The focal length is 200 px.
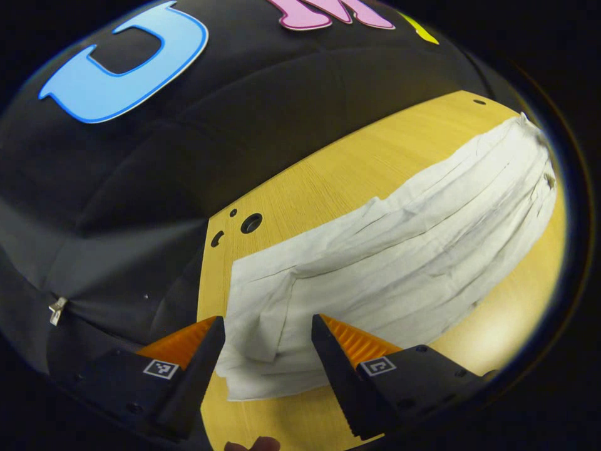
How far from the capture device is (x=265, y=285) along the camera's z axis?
0.889 ft

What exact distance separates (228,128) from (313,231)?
26.0cm

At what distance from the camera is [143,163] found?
27.9cm

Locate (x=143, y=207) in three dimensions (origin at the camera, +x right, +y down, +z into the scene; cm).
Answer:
(-35.8, -5.0, 35.7)

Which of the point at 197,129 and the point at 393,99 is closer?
the point at 197,129

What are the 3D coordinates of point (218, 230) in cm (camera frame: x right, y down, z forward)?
(-20.2, 1.3, 46.9)

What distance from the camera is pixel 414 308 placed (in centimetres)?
16.1

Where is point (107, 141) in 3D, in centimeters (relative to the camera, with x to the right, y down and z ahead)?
(-32.8, -17.8, 19.5)

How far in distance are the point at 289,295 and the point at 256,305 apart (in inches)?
1.89

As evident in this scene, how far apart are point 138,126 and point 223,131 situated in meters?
0.162

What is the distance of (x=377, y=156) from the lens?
1.196 feet

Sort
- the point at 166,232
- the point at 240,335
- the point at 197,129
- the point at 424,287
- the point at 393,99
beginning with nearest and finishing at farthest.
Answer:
the point at 424,287, the point at 240,335, the point at 197,129, the point at 393,99, the point at 166,232

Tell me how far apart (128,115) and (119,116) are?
1.7cm

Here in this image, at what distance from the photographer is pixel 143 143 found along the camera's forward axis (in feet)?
0.810

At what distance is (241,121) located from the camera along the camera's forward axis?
31.2cm

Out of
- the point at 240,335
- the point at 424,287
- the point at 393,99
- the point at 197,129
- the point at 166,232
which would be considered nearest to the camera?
the point at 424,287

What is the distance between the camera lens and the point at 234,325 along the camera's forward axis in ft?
0.761

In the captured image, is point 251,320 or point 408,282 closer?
point 408,282

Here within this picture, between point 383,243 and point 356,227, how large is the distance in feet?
0.170

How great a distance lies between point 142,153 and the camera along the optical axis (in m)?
0.262

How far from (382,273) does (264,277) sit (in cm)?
16.8

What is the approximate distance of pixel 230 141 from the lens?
342mm

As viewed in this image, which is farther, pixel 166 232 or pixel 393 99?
pixel 166 232
